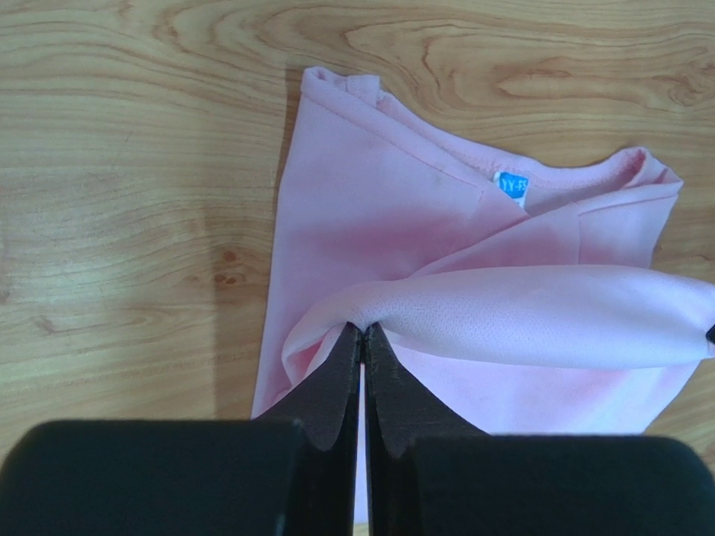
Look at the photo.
1. I'm checking: the point at x=230, y=80 further than 10 centimetres from the camera? Write 1 for yes and 0 for no.
1
2. I need to know which is nearer the camera, the point at x=37, y=52 or the point at x=652, y=260.
point at x=37, y=52
3. Which one's nearer, the point at x=647, y=150 or the point at x=161, y=354?
point at x=161, y=354
4. I need to know: is the point at x=349, y=28 over 30 centimetres from the camera? Write 1 for yes and 0 for no.
0
5. please estimate depth for the point at x=576, y=396
I need it in centimetres. Number only.
27.9
6. Between the point at x=161, y=354 and the point at x=647, y=150, what's the distance? I need it in centimetres. Number only.
29.3
